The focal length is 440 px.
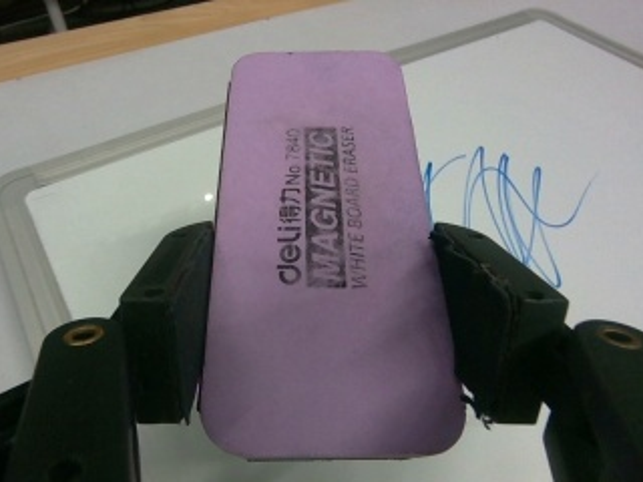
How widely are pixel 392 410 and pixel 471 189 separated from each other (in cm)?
18.7

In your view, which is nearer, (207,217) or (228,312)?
(228,312)

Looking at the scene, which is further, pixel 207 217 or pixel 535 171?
pixel 535 171

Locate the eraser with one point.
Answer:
(322, 264)

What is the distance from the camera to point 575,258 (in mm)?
223

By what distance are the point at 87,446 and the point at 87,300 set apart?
150 mm

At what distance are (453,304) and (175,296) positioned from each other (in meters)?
0.053

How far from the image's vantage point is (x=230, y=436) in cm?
7.7

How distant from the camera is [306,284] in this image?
0.089 metres

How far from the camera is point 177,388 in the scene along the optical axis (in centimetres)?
7.0

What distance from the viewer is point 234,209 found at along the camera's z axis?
9.5cm

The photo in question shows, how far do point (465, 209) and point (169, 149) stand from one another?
163 millimetres

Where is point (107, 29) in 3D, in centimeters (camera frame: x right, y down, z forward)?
(-18.8, -18.7, 36.6)

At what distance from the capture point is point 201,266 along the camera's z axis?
0.083 metres

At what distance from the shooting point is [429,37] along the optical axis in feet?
1.194

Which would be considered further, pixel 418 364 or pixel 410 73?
pixel 410 73

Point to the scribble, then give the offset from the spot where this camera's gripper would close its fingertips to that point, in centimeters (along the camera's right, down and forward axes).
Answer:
(507, 207), offset (9.8, -2.5, 12.5)

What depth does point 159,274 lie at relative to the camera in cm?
7.3

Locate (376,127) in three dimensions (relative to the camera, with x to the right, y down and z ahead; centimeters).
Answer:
(1.3, -2.8, 10.7)
